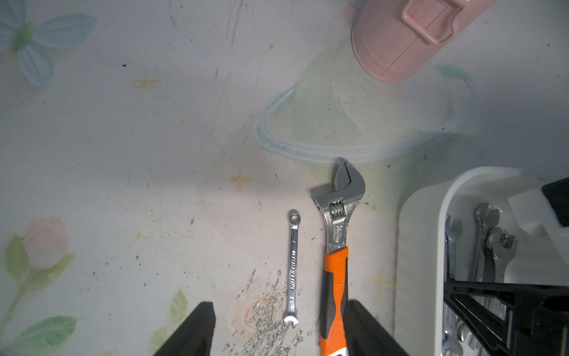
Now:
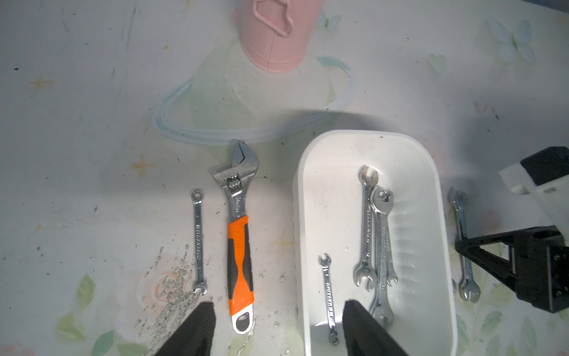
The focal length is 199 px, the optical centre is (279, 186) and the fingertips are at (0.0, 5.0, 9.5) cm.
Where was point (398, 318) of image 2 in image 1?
out of view
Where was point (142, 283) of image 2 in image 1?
[232, 306]
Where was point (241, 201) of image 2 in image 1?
[343, 230]
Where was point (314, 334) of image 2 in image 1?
out of view
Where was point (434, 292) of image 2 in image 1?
out of view
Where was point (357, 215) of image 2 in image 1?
[467, 259]
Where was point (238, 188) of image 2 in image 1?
[341, 215]
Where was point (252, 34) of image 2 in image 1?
[379, 38]
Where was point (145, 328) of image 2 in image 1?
[233, 354]
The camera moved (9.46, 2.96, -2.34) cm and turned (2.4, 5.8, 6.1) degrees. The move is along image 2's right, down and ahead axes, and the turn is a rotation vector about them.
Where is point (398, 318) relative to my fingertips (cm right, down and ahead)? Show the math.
Same point in image 1: out of view, so can't triangulate
Depth by eye ~ 25.8 cm
Right of the camera ~ 15.5 cm
Down from the camera ~ 16.0 cm
From the fingertips = (right, down, depth) - fingertips = (15.5, 16.0, 25.8) - (0.0, 5.0, 9.5) = (15.5, 11.0, 16.3) cm
Is that point where the fingertips would close? no
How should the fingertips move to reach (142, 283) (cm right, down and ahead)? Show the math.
Same point in image 1: (232, 306)
Lens distortion: small
Corrected for the turn = (232, 306) rotated by (-2.4, -5.8, -6.1) degrees = (223, 327)
Parallax in x = 223 - 142 = 81 px
Pixels from centre = 223 - 279 = -56 px
Depth = (focal length * move right - pixels from centre * move ahead) / parallax = (199 * 9.46 - (-56) * (-2.34)) / 81 = (1882.54 - 131.04) / 81 = 1751.5 / 81 = 21.6 cm
Right of the camera ~ -14.9 cm
Down from the camera ~ 9.8 cm
From the fingertips = (right, down, depth) - fingertips = (-14.9, 9.8, 21.6) - (0.0, 5.0, 9.5) = (-14.9, 4.8, 12.1) cm
Is that point where the fingertips would close? no
